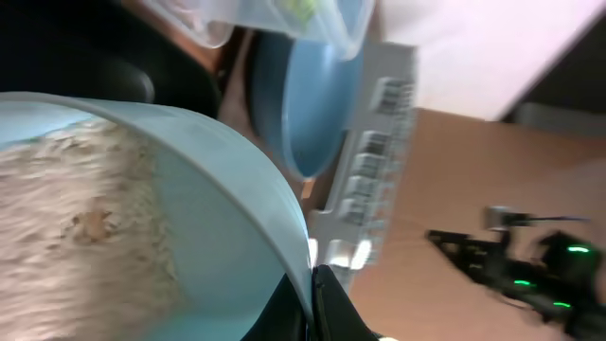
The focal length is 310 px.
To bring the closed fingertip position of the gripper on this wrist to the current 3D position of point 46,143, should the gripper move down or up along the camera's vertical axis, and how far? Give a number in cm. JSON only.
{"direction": "up", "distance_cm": 4.3}

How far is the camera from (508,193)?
39.19 inches

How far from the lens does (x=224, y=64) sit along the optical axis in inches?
9.23

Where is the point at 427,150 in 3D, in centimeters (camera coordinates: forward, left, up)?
(110.6, -44.0, 7.6)

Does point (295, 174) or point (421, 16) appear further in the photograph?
point (421, 16)

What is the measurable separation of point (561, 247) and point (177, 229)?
21.34 inches

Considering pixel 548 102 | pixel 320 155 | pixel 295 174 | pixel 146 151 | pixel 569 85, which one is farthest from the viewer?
pixel 548 102

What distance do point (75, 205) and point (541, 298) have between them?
57.6 cm

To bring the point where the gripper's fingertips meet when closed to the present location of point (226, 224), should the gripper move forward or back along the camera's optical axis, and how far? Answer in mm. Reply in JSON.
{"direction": "forward", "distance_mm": 26}

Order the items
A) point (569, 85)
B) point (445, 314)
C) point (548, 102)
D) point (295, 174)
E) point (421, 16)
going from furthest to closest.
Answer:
point (445, 314)
point (548, 102)
point (569, 85)
point (421, 16)
point (295, 174)

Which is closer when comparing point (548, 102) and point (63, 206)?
point (63, 206)

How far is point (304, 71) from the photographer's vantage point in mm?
367

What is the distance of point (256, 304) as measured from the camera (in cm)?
12.4

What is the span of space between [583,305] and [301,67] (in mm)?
508

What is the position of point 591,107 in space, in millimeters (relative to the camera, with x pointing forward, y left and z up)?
(855, -803, 179)

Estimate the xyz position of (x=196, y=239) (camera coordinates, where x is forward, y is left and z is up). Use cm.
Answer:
(12.4, 4.4, -2.7)

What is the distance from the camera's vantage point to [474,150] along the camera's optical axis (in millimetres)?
1052

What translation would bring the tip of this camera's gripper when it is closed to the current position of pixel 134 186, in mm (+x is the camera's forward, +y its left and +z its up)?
(21, 64, 28)

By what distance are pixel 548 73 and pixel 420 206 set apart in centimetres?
53.3

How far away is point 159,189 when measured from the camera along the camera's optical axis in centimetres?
11.8

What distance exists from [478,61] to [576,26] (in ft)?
0.634

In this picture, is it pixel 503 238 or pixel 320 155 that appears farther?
pixel 503 238

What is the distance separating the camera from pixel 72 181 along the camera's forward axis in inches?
4.33

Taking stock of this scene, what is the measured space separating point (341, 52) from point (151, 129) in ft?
0.408

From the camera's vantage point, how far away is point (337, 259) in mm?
505

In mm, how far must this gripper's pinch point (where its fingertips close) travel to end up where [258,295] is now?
37

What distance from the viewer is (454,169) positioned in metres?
1.064
